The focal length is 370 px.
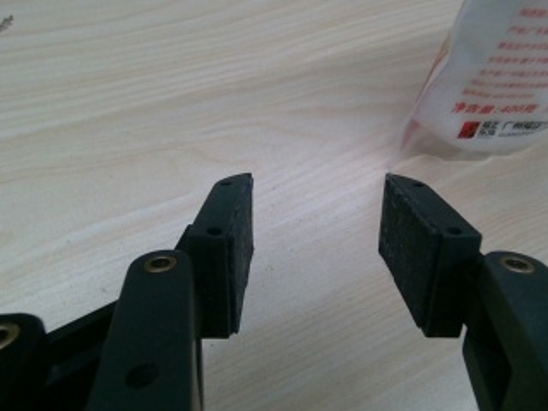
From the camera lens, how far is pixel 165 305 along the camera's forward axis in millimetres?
64

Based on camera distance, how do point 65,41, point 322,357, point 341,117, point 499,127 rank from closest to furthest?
point 322,357, point 499,127, point 341,117, point 65,41

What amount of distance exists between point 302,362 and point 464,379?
6.0cm

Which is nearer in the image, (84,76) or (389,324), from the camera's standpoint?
(389,324)

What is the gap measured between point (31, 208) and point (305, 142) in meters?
0.124

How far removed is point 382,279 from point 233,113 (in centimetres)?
11.0

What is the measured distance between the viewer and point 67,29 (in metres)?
0.222

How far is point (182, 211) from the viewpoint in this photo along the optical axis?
16.3cm

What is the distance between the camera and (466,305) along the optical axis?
0.079m

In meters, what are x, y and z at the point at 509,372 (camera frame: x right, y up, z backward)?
(0.042, -0.030, -0.064)

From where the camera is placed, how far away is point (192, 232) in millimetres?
80

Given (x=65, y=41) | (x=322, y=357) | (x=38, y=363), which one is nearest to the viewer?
(x=38, y=363)

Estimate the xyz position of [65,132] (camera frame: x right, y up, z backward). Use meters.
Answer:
(-0.099, 0.035, -0.182)

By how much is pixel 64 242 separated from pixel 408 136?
155 millimetres

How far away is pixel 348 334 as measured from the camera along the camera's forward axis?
0.138 meters

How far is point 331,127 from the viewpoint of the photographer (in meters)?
0.191

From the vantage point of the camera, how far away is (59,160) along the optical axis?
17.4cm

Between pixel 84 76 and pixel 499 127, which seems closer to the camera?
pixel 499 127

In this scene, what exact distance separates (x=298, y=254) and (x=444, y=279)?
0.080m

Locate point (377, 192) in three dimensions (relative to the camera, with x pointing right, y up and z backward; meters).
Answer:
(0.049, 0.006, -0.172)

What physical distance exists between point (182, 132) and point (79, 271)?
7.8 cm

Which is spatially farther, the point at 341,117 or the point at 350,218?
the point at 341,117

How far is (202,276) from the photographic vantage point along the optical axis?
0.080 m
